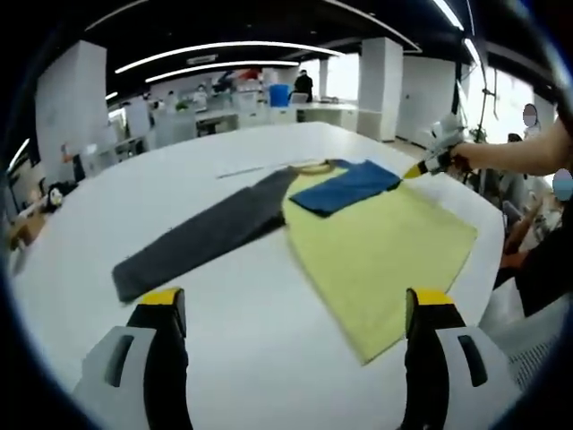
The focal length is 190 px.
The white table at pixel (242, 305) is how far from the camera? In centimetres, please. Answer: 18.8cm.
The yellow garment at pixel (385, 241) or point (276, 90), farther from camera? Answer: Point (276, 90).
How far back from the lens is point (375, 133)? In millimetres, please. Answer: 3763mm.
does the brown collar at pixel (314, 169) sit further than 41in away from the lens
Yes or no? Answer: No.
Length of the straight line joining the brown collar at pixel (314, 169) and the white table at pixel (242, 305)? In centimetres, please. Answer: 38.1cm.
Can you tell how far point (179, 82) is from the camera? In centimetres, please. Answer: 434.4cm.
